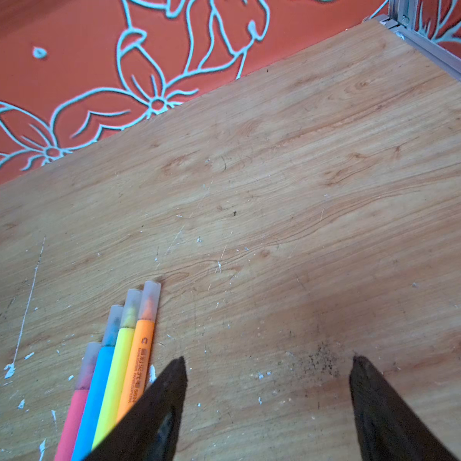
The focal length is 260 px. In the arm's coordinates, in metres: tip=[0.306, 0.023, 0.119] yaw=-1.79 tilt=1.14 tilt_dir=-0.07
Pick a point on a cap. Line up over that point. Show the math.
Cap: pixel (150, 296)
Going straight down, the gripper lands at: (315, 398)
Error right in the picture ≈ -0.144 m
Error up in the picture ≈ 0.081 m
Picture right, in the arm's axes = (cos(yaw), sin(yaw)) = (cos(-1.79), sin(-1.79)) = (-0.217, -0.976)
Picture up, in the arm's axes = (-sin(yaw), cos(yaw)) = (0.976, -0.217)
Move = error right * picture right + error up * picture up = -0.144 * (-0.217, -0.976) + 0.081 * (0.976, -0.217) = (0.110, 0.123) m
Target = tip + move = (0.306, 0.023) + (0.110, 0.123) = (0.416, 0.146) m
Distance to move = sqrt(0.110^2 + 0.123^2) = 0.165 m
Lined up before moving (within 0.02 m)? 0.165 >= 0.02, so no
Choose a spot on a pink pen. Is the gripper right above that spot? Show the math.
Pink pen: pixel (66, 445)
Going straight down, the gripper lands at: (315, 398)
Error right in the picture ≈ -0.188 m
Error up in the picture ≈ -0.022 m
Picture right, in the arm's axes = (cos(yaw), sin(yaw)) = (cos(-1.79), sin(-1.79)) = (-0.217, -0.976)
Picture up, in the arm's axes = (-sin(yaw), cos(yaw)) = (0.976, -0.217)
Move = error right * picture right + error up * picture up = -0.188 * (-0.217, -0.976) + (-0.022) * (0.976, -0.217) = (0.019, 0.188) m
Target = tip + move = (0.306, 0.023) + (0.019, 0.188) = (0.325, 0.211) m
Distance to move = sqrt(0.019^2 + 0.188^2) = 0.189 m
Lined up (within 0.02 m)? 0.189 >= 0.02, so no
